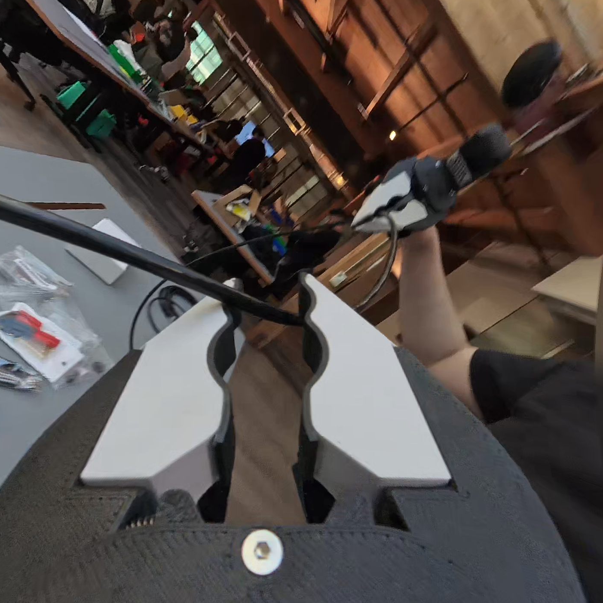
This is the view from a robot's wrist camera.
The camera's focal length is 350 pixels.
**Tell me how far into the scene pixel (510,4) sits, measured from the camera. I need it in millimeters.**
It's roughly 2744 millimeters from the lens.

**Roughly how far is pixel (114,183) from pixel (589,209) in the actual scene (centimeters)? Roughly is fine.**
I get 413 centimeters.

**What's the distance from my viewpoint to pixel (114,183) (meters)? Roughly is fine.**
Approximately 3.12 meters.

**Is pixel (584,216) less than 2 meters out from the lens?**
No.

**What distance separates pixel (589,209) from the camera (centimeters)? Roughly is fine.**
312 centimeters or so.

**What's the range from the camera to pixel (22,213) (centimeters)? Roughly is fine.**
I'd estimate 8 centimeters.

